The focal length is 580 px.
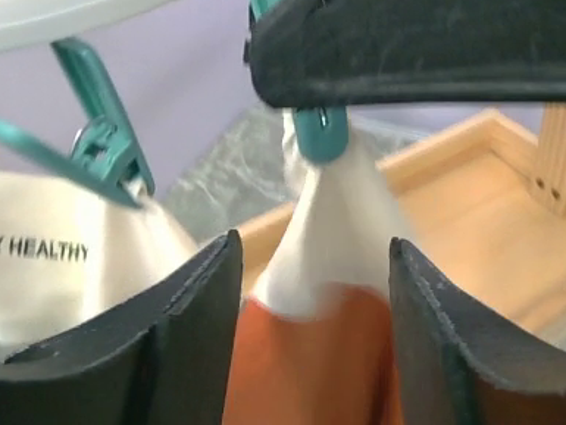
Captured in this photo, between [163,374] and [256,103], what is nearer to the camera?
[163,374]

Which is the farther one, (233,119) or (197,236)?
(233,119)

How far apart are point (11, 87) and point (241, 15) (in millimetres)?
324

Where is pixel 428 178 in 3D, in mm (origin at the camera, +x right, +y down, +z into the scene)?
(155, -36, 599)

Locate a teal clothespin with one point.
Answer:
(310,127)

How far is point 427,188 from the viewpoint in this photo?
0.59 m

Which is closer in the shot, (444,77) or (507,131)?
(444,77)

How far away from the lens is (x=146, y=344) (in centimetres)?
8.4

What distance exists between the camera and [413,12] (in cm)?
8.6

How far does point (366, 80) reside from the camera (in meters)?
0.09

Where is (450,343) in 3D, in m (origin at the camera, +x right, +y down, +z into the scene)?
(0.024, 0.019, 0.081)

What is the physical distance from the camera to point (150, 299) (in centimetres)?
10.3

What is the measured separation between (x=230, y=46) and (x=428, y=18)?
0.67m

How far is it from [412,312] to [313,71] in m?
0.05

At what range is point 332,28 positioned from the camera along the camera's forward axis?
0.09m

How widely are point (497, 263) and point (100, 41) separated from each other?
1.411 ft

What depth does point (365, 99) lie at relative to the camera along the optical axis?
3.57 inches

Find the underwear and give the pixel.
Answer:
[296, 399]

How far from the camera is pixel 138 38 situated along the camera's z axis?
60.0cm
